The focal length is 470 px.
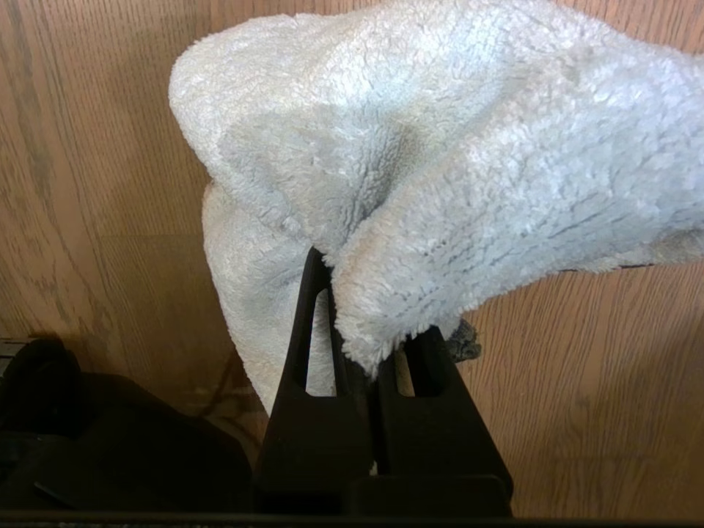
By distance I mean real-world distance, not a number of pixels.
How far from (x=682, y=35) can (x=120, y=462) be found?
23.98 inches

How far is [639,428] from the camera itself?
1.918 ft

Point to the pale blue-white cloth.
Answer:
(469, 147)

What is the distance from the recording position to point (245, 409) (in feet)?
1.800

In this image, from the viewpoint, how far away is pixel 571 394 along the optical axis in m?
0.567

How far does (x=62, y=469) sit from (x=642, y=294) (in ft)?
1.849

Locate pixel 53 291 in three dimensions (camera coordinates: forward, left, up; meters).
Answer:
(0.478, 0.320, -0.029)

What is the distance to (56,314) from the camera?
489 millimetres

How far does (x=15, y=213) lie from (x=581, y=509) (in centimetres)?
76.9

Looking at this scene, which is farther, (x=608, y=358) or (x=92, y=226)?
(x=608, y=358)

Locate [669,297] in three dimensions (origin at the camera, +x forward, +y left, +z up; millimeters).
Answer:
(515, -334, -35)

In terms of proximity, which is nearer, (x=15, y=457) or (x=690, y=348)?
(x=15, y=457)

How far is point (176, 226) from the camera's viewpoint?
0.456 m

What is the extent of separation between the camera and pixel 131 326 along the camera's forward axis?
0.499 meters

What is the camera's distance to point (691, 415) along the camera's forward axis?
57.5 cm

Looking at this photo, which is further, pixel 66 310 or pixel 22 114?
pixel 66 310

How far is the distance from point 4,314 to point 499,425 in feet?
1.932

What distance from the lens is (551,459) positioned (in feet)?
1.983
